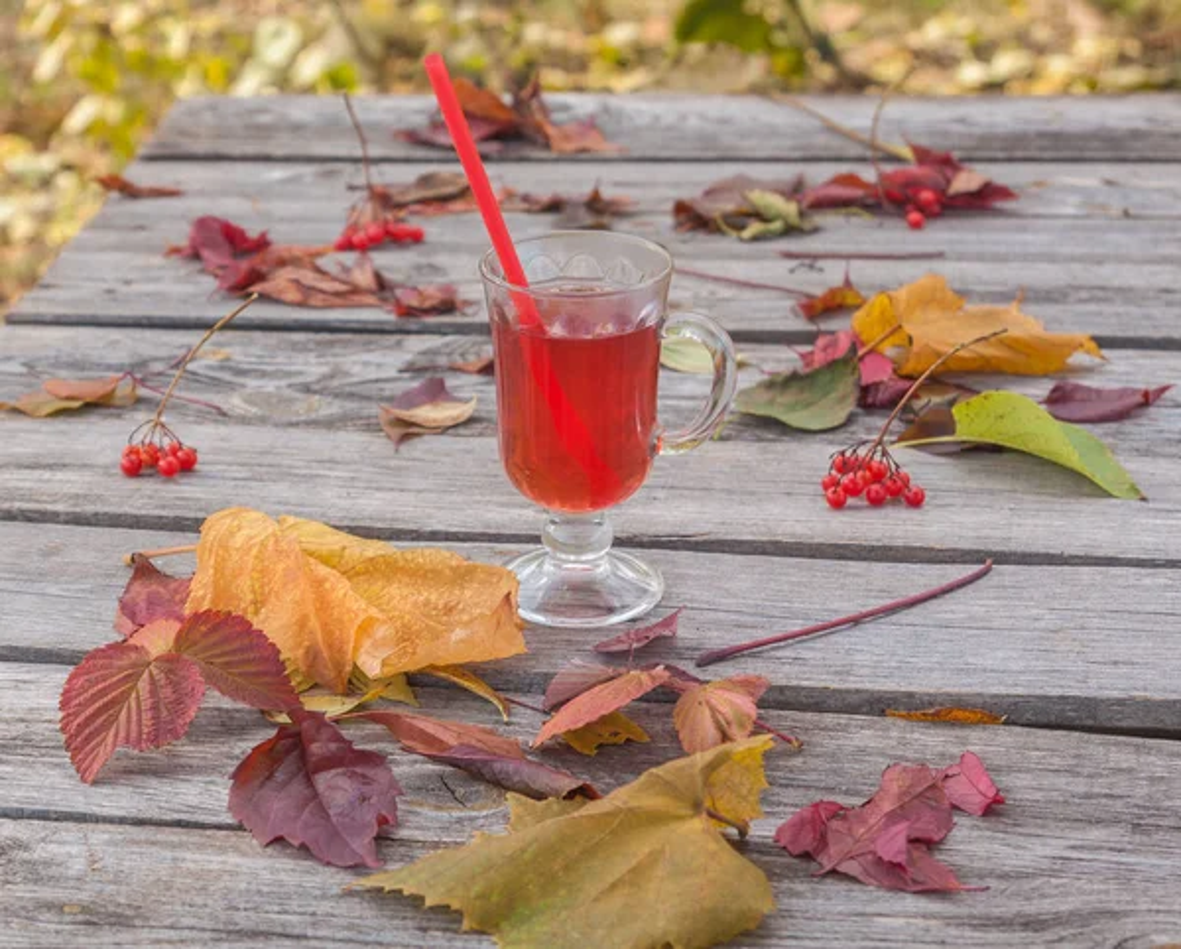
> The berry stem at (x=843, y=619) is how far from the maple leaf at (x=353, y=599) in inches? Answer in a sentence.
I'd say 7.1 inches.
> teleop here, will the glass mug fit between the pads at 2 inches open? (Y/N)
N
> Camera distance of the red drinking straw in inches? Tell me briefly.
Around 34.8 inches.
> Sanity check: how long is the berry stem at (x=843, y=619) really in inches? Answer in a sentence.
I'd put the berry stem at (x=843, y=619) at 4.3 inches.
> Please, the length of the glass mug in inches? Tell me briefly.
5.7 inches end to end.
